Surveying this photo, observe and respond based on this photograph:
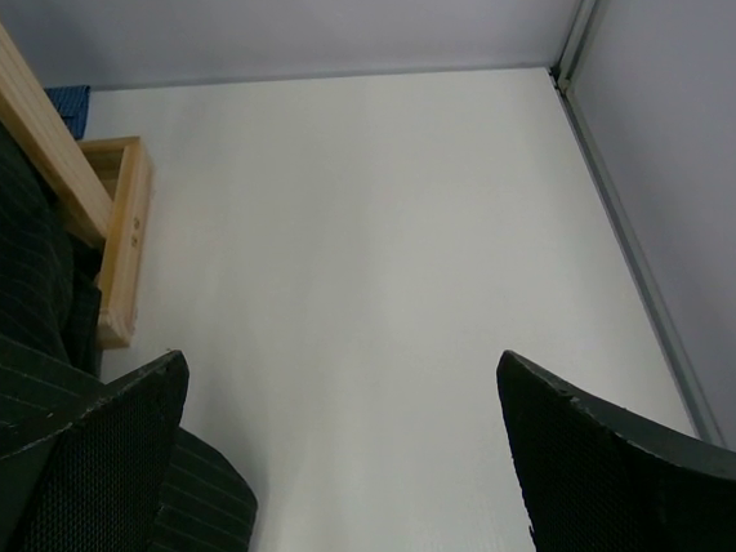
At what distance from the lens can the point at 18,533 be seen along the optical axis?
71 mm

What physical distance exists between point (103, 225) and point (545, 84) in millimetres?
581

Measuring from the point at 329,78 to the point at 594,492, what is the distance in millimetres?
705

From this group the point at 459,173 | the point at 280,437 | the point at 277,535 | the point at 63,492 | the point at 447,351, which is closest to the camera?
the point at 63,492

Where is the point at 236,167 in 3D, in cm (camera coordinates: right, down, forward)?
(-15.8, -13.1, 60.6)

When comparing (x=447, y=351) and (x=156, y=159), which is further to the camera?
(x=156, y=159)

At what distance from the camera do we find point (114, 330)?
0.449m

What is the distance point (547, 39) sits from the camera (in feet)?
2.330

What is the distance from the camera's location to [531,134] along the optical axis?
2.103ft

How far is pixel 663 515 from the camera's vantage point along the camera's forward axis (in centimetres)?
7.2

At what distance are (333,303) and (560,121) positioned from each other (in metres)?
0.388

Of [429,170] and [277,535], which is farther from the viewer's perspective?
[429,170]

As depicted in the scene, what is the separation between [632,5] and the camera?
58.0cm

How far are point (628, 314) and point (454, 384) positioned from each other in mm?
194

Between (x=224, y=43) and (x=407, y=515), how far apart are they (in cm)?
61.8

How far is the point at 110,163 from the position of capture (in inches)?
22.05

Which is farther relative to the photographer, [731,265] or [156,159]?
[156,159]

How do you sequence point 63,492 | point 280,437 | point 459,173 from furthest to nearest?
point 459,173
point 280,437
point 63,492

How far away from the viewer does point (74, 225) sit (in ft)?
1.510

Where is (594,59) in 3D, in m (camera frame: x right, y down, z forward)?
(0.294, -0.280, 0.668)

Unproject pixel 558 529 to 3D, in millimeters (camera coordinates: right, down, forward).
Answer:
(41, 54, 106)

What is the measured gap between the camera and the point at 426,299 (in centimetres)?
50.9

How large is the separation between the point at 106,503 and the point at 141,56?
72.8 cm
